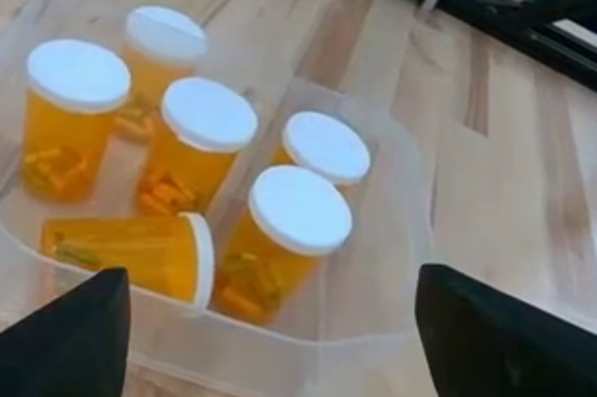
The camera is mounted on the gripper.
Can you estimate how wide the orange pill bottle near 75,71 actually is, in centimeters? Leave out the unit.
3.9
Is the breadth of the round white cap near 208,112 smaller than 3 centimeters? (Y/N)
N.
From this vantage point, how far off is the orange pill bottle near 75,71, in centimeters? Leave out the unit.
26.9
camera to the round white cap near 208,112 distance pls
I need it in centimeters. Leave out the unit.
28.1
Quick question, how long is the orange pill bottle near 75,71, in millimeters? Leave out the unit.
76
